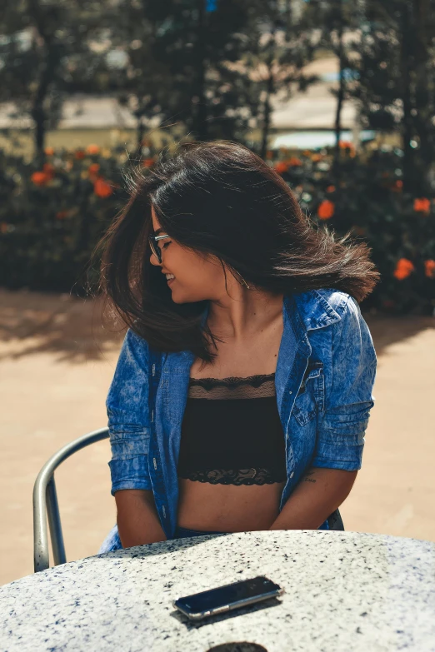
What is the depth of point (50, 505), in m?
2.260
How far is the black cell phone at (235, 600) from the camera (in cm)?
147.0
